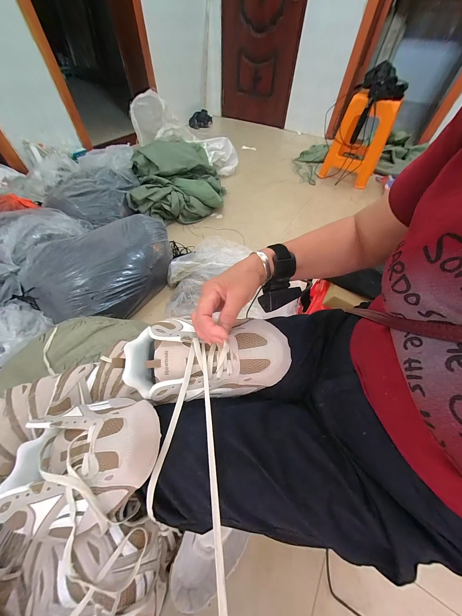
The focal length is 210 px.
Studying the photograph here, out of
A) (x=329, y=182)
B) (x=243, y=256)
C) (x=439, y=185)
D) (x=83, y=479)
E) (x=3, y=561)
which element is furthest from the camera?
(x=329, y=182)

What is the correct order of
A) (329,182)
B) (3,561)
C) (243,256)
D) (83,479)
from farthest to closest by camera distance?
(329,182)
(243,256)
(3,561)
(83,479)

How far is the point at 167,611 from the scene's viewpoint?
1.459 feet

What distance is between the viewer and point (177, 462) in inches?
9.74

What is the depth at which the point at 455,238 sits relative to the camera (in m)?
0.147

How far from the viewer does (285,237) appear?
127.4 cm

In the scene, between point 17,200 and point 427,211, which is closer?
point 427,211

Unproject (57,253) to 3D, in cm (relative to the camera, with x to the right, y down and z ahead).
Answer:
(-66.0, -20.6, 78.1)

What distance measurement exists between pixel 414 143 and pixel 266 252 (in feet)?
8.607

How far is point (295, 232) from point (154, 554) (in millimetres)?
1389

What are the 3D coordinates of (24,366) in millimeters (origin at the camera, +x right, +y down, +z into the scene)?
(-523, 148, 521)

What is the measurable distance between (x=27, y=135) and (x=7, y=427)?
193.8cm

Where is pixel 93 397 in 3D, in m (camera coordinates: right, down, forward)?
(-0.254, 0.166, 0.378)

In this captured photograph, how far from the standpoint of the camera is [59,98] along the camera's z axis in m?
1.283

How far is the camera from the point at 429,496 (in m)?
0.205

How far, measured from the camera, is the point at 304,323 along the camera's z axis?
1.200ft

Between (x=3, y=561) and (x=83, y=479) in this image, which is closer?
(x=83, y=479)

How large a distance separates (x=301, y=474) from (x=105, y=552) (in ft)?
0.884

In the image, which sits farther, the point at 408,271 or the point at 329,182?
the point at 329,182

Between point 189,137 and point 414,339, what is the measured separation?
1.720m

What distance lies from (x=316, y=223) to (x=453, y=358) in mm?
1430

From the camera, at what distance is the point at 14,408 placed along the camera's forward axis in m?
0.368

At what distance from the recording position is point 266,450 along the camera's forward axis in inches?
9.93
